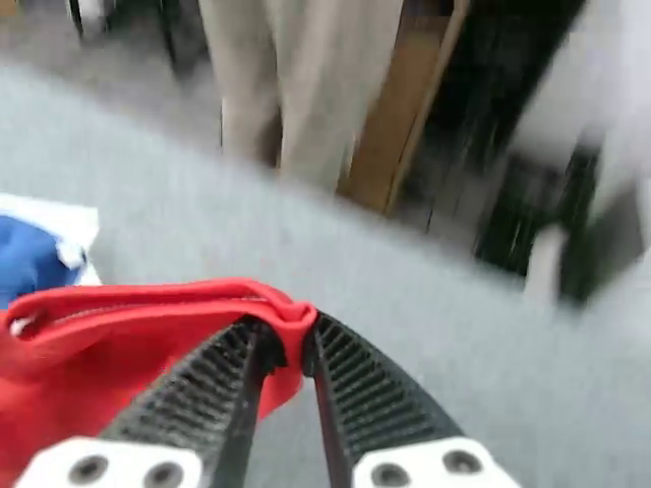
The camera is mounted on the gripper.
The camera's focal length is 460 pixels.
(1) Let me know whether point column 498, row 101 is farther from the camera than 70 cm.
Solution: Yes.
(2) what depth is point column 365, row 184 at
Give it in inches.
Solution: Around 49.5 in.
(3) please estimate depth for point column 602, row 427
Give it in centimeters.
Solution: Around 39.9 cm.
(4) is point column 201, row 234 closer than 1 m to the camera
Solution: Yes.
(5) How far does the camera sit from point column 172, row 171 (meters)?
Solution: Around 0.520 m.
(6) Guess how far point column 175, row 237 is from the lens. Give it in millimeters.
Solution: Around 470 mm.
